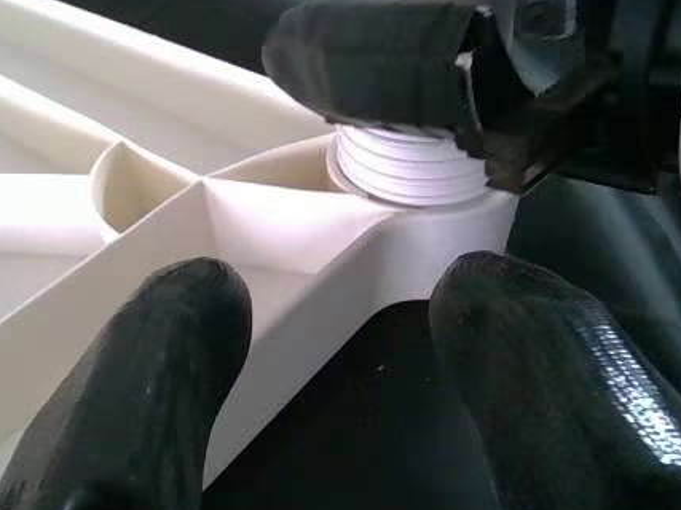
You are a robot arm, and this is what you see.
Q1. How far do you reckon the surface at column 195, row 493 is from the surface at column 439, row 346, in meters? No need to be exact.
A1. 0.05 m.

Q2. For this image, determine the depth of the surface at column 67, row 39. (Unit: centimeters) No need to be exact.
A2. 22 cm.

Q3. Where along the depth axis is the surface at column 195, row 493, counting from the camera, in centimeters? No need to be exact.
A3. 7 cm.

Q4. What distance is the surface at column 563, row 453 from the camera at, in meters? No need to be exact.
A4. 0.07 m.

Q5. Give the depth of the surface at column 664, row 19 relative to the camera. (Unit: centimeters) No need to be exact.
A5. 10 cm.

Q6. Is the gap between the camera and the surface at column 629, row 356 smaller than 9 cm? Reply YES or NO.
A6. YES.

